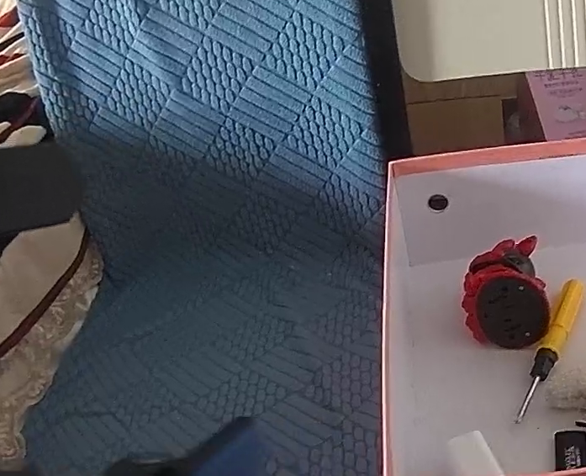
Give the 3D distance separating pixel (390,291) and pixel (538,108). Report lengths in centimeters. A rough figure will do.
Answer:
Around 110 cm.
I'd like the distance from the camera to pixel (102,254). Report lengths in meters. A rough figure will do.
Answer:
Its depth is about 0.71 m.
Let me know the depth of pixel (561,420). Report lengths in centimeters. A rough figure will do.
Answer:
It's 41 cm away.
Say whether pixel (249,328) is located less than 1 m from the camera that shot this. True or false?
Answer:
True.
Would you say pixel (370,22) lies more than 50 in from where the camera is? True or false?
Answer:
False.
